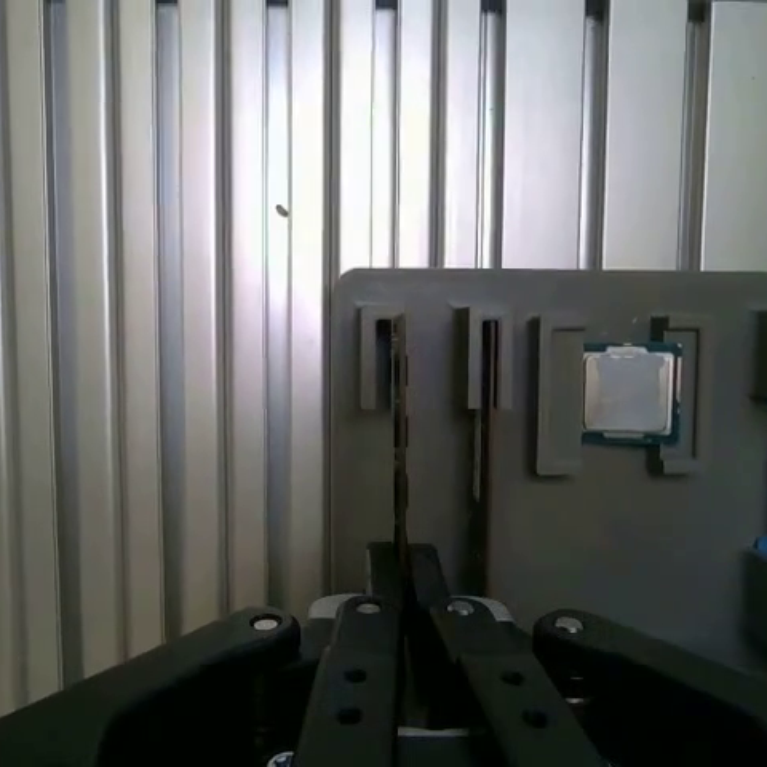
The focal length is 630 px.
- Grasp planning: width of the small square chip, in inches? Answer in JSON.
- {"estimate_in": 1.3}
